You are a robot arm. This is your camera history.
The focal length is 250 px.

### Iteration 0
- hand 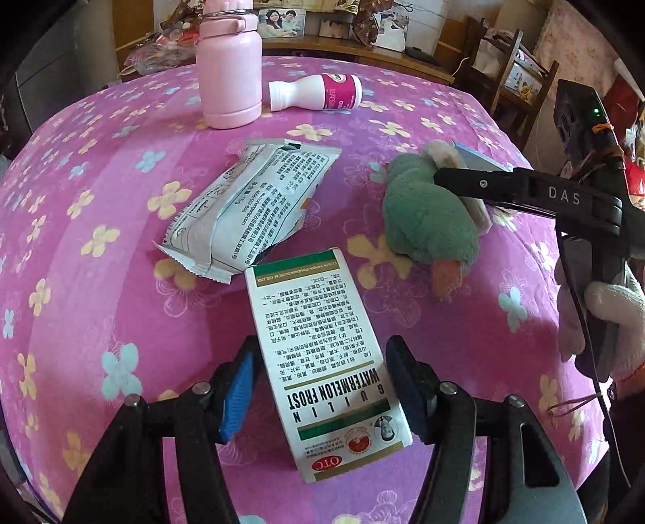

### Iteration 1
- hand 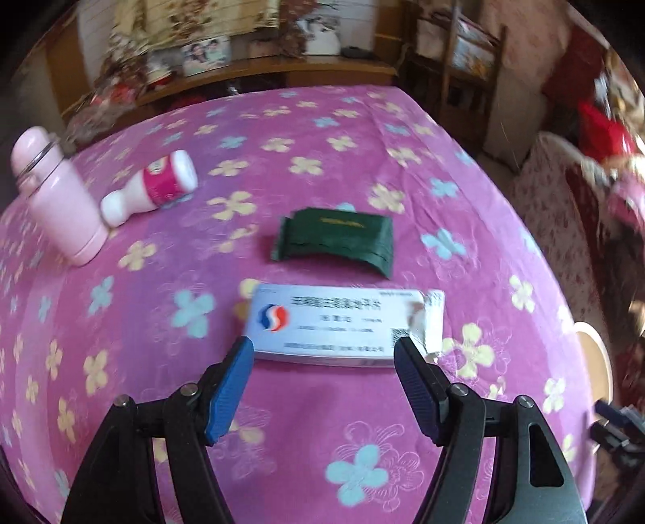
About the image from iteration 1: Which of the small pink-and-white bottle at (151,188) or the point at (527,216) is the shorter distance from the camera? The small pink-and-white bottle at (151,188).
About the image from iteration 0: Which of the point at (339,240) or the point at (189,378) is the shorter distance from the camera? The point at (189,378).
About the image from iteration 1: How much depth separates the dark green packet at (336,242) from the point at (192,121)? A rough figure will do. Approximately 17 cm.
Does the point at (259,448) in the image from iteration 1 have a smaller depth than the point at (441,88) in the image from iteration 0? Yes.
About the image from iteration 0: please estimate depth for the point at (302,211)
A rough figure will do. Approximately 15 cm.
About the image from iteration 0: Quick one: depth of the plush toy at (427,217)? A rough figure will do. Approximately 13 cm.
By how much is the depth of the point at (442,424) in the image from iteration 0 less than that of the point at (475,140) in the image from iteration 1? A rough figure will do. 96 cm.
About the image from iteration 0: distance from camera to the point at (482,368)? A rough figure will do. Approximately 13 cm.
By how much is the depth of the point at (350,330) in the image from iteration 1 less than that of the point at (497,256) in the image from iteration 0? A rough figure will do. 4 cm.
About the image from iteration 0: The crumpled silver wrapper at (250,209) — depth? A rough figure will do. Approximately 13 cm.
